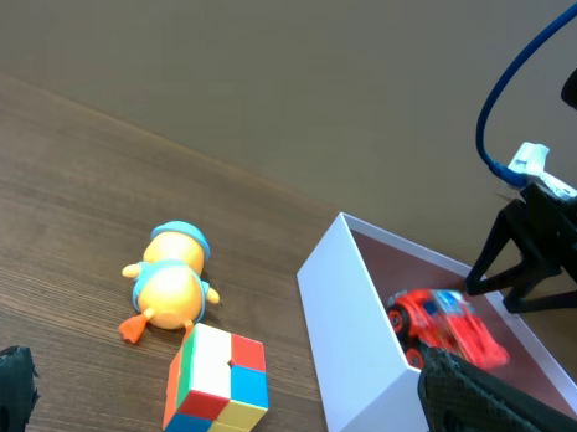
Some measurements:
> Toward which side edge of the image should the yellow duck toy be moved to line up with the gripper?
right
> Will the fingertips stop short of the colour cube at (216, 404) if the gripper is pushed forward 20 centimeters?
No.
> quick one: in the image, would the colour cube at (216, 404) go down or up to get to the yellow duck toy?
up
